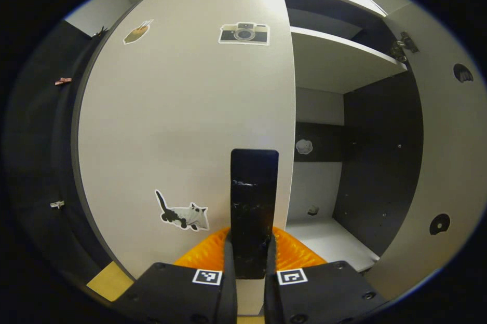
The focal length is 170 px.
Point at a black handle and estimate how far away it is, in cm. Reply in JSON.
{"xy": [254, 205], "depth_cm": 10.1}
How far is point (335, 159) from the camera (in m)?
0.450
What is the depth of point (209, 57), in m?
0.128
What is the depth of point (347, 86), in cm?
34.1
